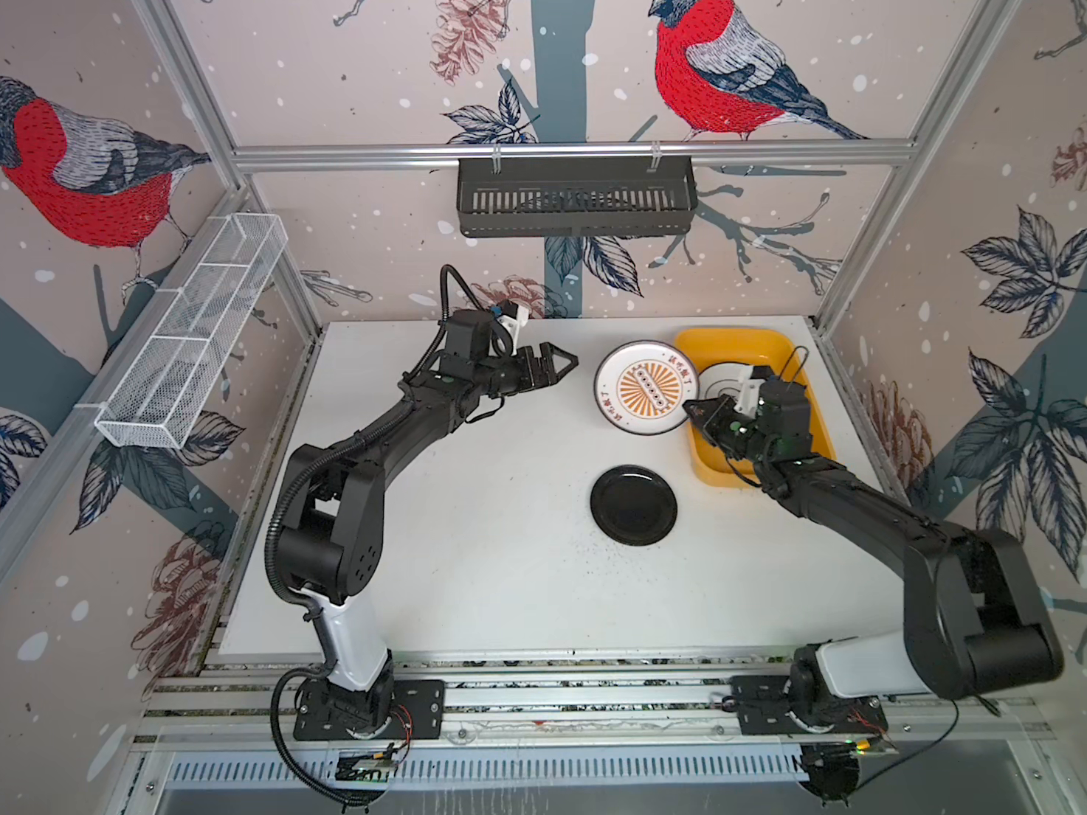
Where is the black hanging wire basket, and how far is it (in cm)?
(506, 198), 107.8 cm
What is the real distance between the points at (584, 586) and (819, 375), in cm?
68.2
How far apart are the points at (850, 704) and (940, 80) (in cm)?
94.1
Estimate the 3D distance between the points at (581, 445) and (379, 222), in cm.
59.4
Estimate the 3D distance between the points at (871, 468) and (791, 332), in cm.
34.4
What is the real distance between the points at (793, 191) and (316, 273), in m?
0.988
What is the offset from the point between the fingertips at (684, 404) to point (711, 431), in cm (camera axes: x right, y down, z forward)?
1.5, 3.3, -9.9
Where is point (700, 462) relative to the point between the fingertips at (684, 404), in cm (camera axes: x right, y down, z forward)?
3.2, 10.1, 1.5
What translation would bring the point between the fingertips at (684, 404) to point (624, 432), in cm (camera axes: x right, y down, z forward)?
-10.2, 4.6, -0.8
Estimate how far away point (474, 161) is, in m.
0.921
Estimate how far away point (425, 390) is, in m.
0.684
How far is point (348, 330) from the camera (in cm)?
123.2
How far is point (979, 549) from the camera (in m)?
0.479
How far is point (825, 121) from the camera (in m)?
0.927
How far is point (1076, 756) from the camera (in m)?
0.713
